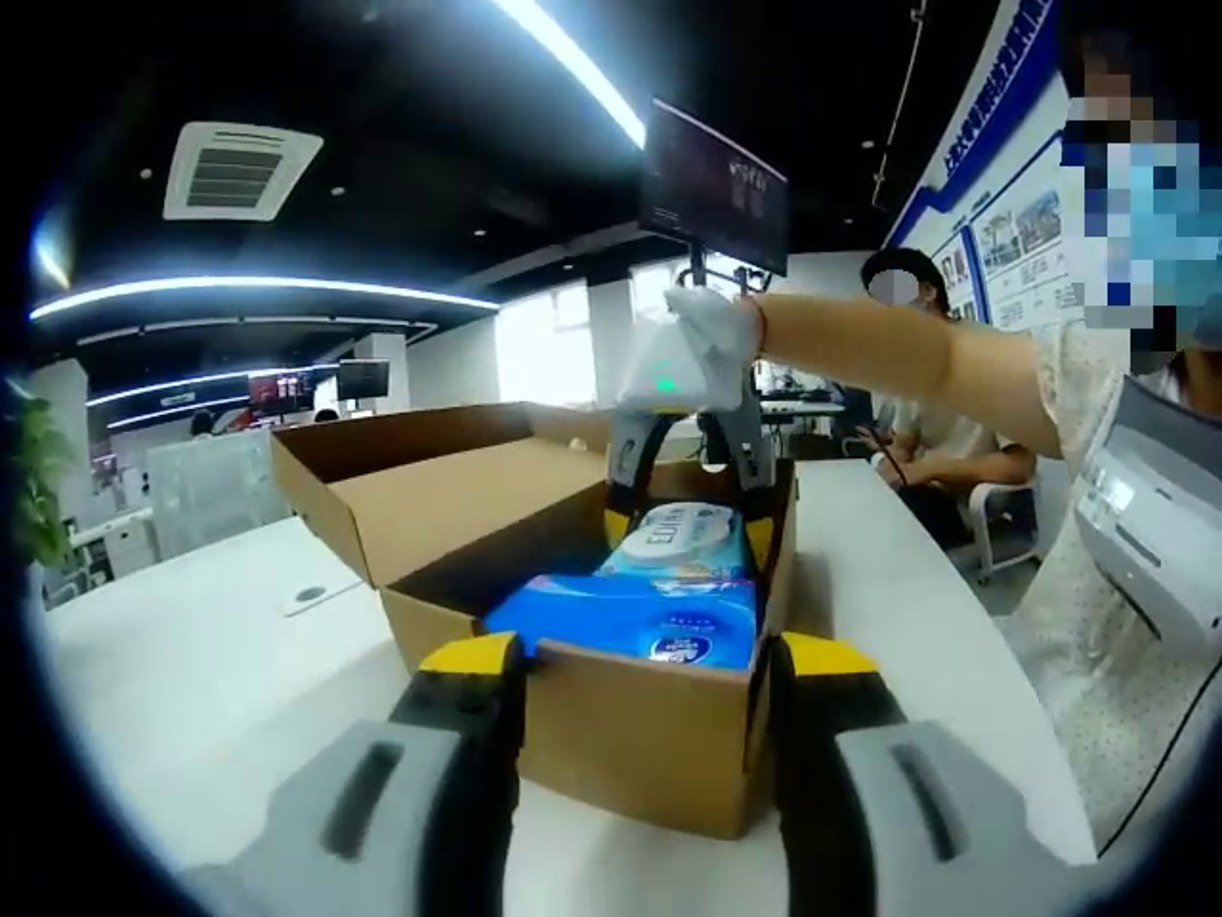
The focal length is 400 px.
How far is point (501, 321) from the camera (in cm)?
520.4
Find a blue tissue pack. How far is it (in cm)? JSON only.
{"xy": [676, 621], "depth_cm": 15.7}
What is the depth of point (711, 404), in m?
0.224
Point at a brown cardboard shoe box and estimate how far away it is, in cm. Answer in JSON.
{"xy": [451, 505], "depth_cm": 23.2}
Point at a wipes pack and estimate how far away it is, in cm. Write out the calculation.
Pixel: (680, 539)
Edges: (623, 541), (743, 541)
Size in the image = 743 − 623 = 120 px
Real size ≈ 8.1 cm
Distance = focal length × real size ÷ size in the image = 400 × 8.1 ÷ 120 = 27.0 cm
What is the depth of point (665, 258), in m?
4.312
